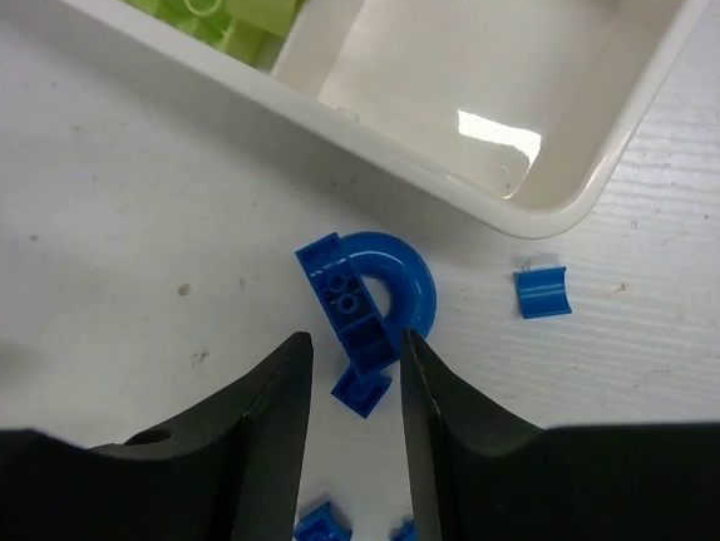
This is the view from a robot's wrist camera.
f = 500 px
Query: camera distance: the spot at <129, 426> less than the spot at <350, 35>? Return a boolean.
Result: False
Query: Which would the camera see as farther away: the spot at <385, 220> or the spot at <636, 83>? Answer in a sentence.
Result: Checking the spot at <385, 220> against the spot at <636, 83>, the farther from the camera turns out to be the spot at <385, 220>.
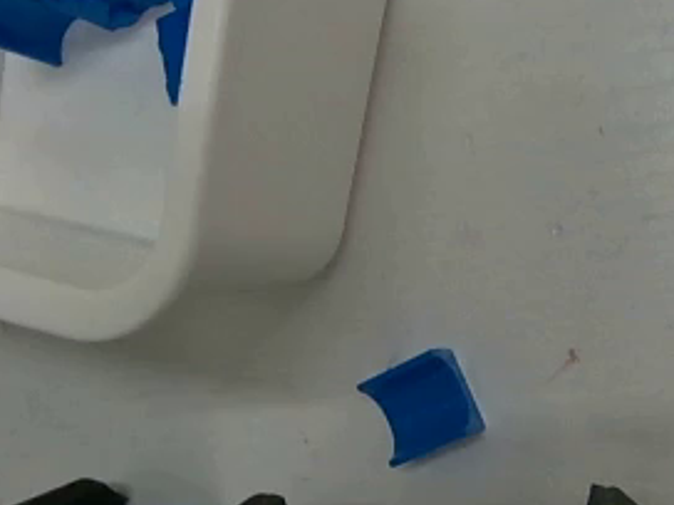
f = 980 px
Query: camera distance: the spot at <306, 342> less than the spot at <600, 456>? Return a boolean.
Result: False
Query: Which would the camera see as farther away: the spot at <444, 107> or the spot at <273, 30>? Answer in a sentence.
Result: Checking the spot at <444, 107> against the spot at <273, 30>, the farther from the camera turns out to be the spot at <444, 107>.
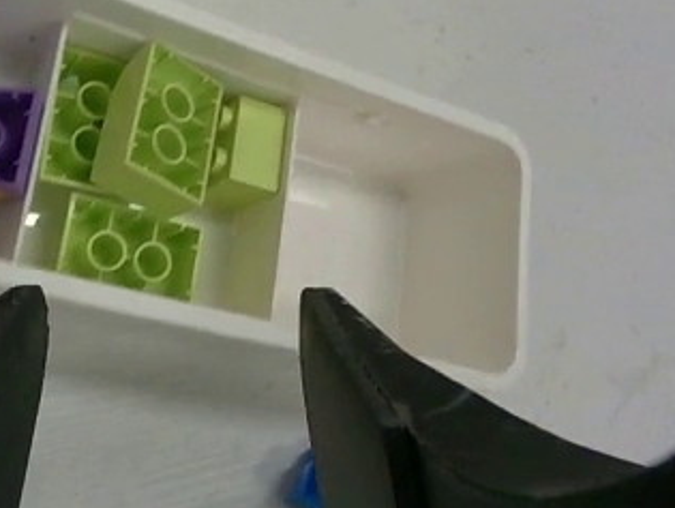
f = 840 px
Query: camera distance: the spot at <365, 474> less than the spot at <633, 18>? Return a boolean.
Result: True
Query: Which would the camera see as farther away: the spot at <202, 419> or the spot at <635, 223>? Answer in a sentence.
Result: Checking the spot at <202, 419> against the spot at <635, 223>, the farther from the camera turns out to be the spot at <635, 223>.
